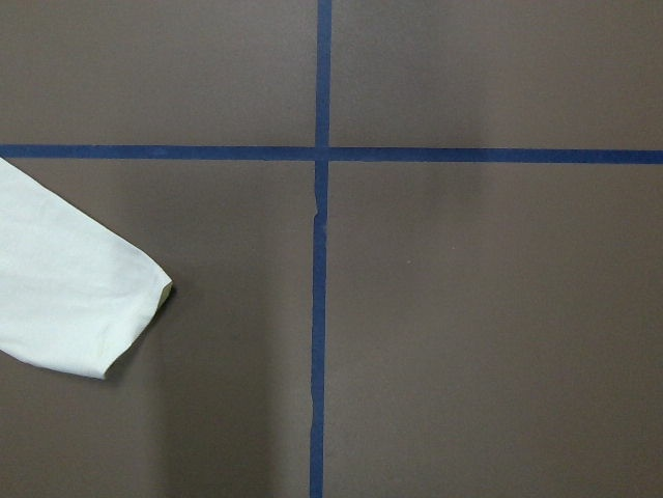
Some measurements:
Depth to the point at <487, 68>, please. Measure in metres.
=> 0.345 metres.
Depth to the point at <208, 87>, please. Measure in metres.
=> 0.351 metres.
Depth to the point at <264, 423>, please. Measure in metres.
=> 0.358 metres.
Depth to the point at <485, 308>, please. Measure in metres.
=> 0.351 metres.
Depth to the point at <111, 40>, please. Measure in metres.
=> 0.352 metres.
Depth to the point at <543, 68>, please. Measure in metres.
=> 0.343 metres.
